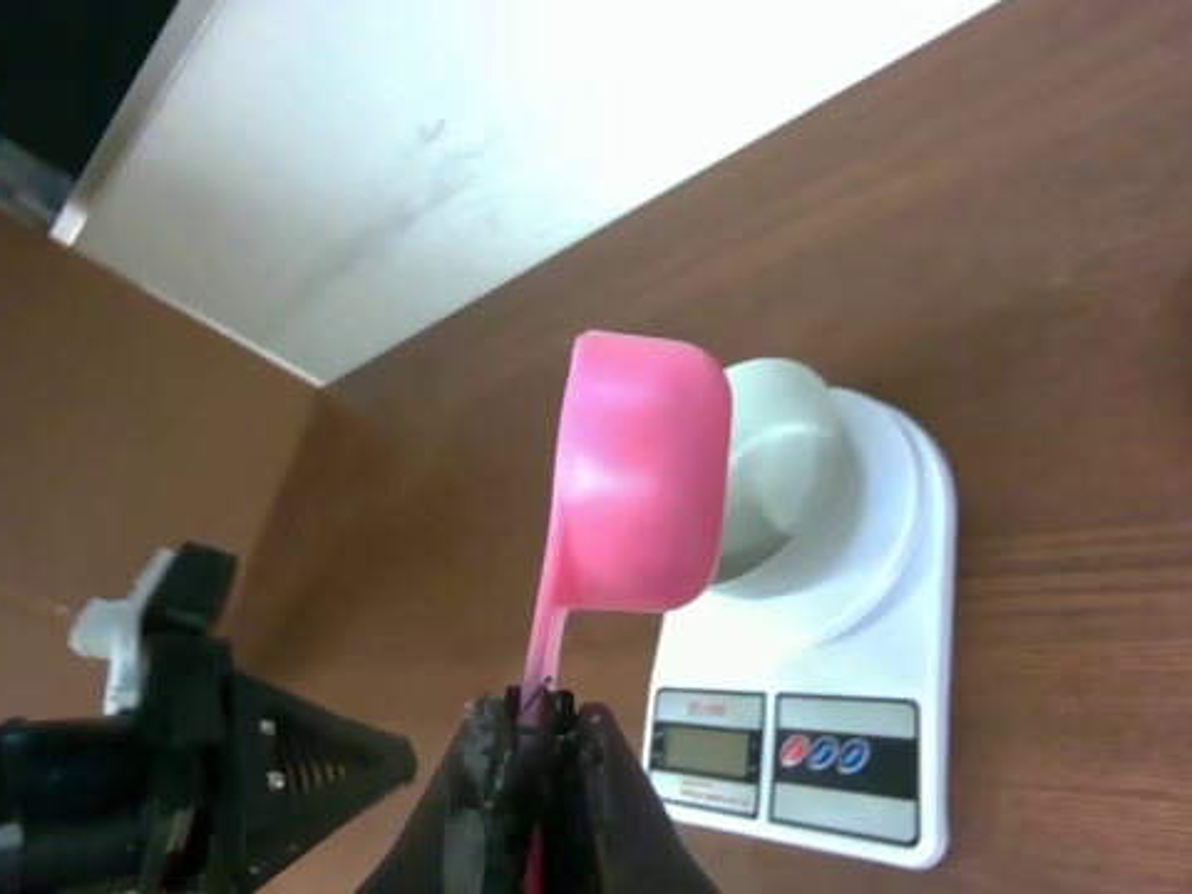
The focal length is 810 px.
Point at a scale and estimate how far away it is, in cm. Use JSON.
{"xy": [798, 718], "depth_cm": 36.4}
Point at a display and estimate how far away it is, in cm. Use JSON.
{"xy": [708, 753], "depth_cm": 39.2}
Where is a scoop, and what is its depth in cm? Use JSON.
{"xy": [644, 425], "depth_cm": 11.1}
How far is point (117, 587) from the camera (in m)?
0.932
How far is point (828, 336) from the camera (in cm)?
49.1
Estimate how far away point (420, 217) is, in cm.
82.6
